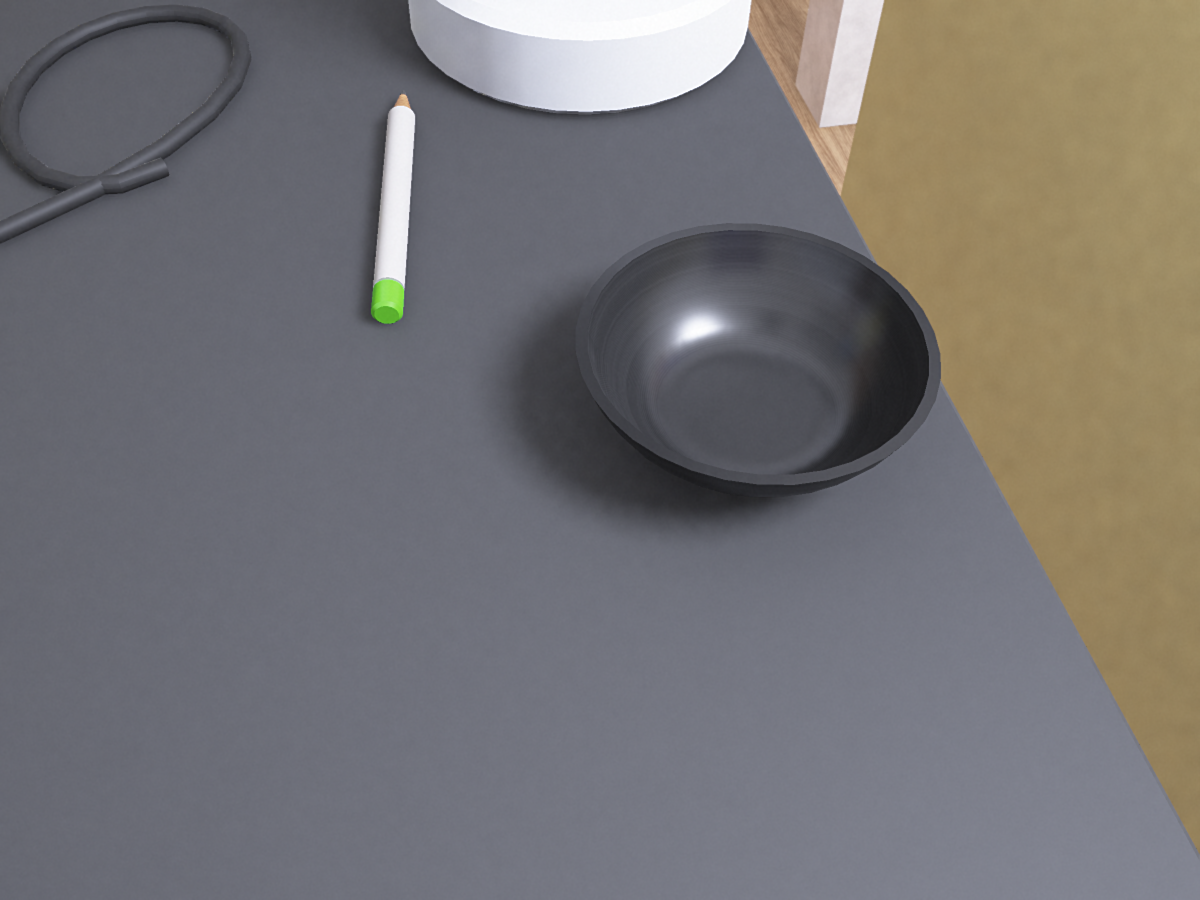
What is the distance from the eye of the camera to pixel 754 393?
1.101ft

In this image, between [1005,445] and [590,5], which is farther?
[1005,445]

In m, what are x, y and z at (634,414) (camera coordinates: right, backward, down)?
(0.009, -0.322, -0.009)

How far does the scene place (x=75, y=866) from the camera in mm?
252

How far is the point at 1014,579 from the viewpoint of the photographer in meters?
0.30

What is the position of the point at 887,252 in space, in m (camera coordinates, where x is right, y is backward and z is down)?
(0.216, -0.920, -0.148)

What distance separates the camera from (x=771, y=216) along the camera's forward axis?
1.280 ft

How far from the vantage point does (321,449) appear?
32.4 cm

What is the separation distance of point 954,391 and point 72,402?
0.64m

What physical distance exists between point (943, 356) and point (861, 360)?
1.799 feet

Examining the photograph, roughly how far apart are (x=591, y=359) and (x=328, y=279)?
100 mm

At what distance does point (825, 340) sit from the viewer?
1.122 feet

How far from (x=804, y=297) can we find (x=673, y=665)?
117 millimetres

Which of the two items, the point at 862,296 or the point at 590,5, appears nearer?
the point at 862,296

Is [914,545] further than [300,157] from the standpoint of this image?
No

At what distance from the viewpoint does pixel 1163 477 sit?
2.063 ft

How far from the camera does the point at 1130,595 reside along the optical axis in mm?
675
